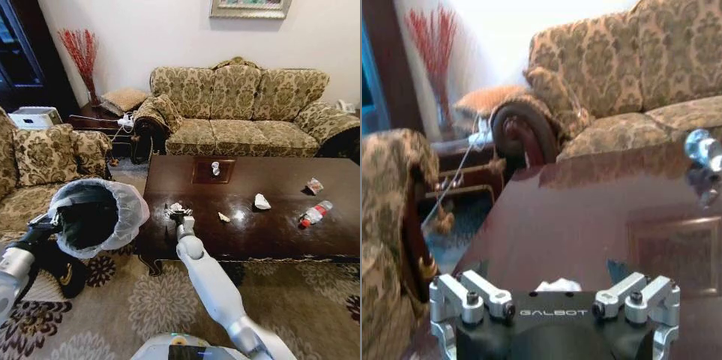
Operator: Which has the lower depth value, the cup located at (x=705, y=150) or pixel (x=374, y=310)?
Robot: the cup located at (x=705, y=150)
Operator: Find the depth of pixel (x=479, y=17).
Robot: 1967 mm
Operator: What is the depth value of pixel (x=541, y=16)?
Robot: 1900 mm
